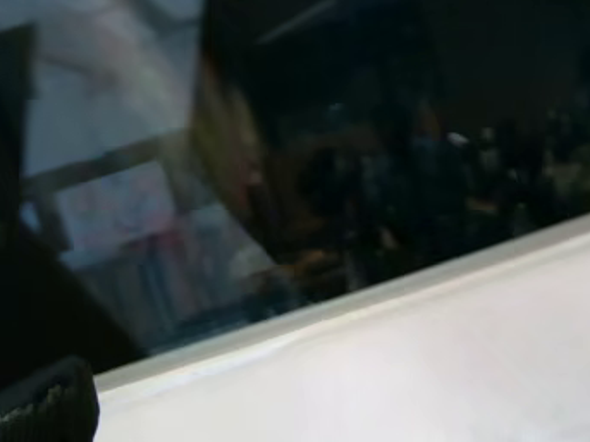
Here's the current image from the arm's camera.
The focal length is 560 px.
Let me know the depth of the surface at column 4, row 203. Answer: 699 mm
How far does the camera sit from the surface at column 374, row 212? Answer: 682 mm
Work out how far the surface at column 503, row 174 is from the camera's viewpoint. Answer: 672 mm
the camera and the surface at column 83, row 195 less than 1200 mm apart? Answer yes or no. Answer: yes
Can you tell how far the surface at column 547, row 406 is from the camera? Answer: 658 mm
Estimate how far from the lens the surface at column 300, row 367 is. Answer: 668 mm
How far does the camera sit from the surface at column 258, row 92? Answer: 671 mm
